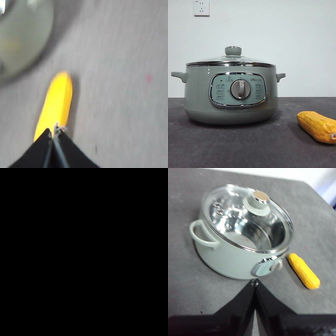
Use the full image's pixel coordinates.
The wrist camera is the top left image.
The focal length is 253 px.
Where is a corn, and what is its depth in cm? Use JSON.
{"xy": [56, 103], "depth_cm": 36.8}
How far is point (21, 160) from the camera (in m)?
0.093
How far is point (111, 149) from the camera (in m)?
0.353
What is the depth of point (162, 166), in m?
0.327
